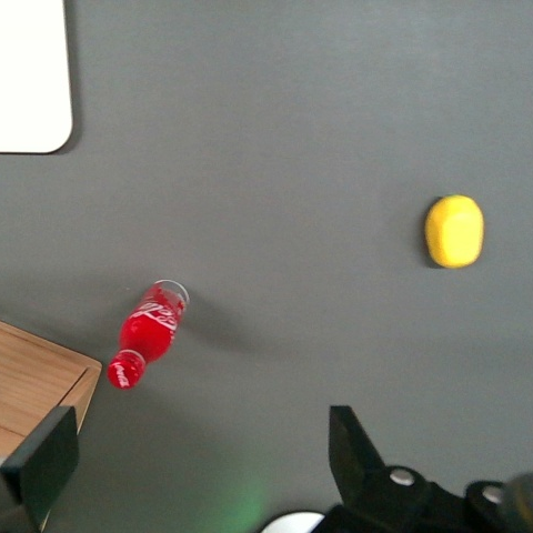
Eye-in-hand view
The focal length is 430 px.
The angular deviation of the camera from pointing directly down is 16 deg.
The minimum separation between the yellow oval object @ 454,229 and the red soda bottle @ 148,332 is 280 mm.
